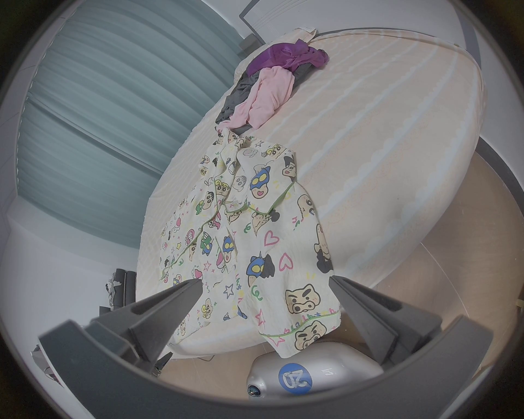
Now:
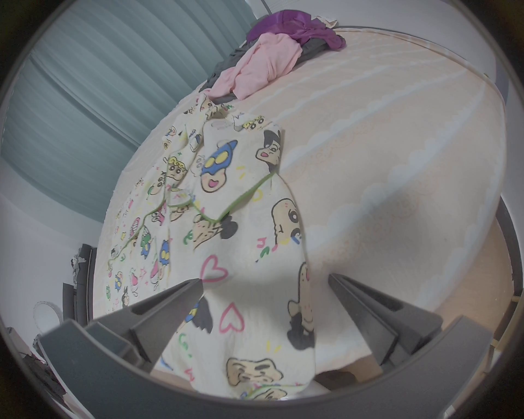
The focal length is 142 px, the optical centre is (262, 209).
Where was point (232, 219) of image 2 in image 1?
[276, 211]
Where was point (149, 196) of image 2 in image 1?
[201, 211]
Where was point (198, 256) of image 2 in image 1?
[260, 233]
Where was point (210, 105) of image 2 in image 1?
[234, 136]
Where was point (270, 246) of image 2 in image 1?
[299, 219]
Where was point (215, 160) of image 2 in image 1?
[259, 179]
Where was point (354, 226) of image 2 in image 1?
[341, 202]
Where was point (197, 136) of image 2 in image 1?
[233, 162]
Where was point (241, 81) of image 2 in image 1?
[254, 114]
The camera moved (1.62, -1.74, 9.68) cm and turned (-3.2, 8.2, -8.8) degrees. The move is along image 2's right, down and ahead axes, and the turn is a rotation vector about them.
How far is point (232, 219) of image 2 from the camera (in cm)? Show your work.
In image 1: (276, 211)
Lens distortion: small
Without the rotation = (276, 211) rotated by (3.2, -8.2, 8.8) degrees = (256, 204)
Shift in x = 256 − 232 = 24 px
Pixels from centre = 256 − 262 = -6 px
Depth = (focal length × move right − pixels from centre × move ahead) ÷ shift = (142 × 1.62 − (-6) × 9.68) ÷ 24 = (230.04 − (-58.08)) ÷ 24 = 288.12 ÷ 24 = 12.0 cm
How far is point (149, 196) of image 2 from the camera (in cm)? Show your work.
In image 1: (201, 211)
Lens distortion: too large to triangulate
Depth ≈ 25.6 cm
